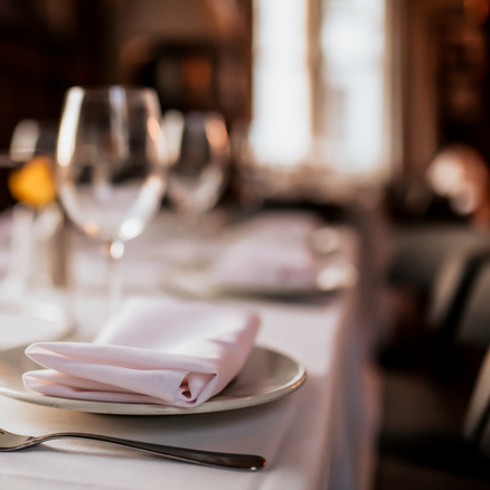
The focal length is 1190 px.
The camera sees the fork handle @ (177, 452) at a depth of 0.612 m.
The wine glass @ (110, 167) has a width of 0.086 m.
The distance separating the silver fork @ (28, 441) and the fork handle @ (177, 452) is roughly 0.081 m.
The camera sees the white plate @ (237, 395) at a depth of 0.668 m.
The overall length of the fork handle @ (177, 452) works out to 0.113 m.
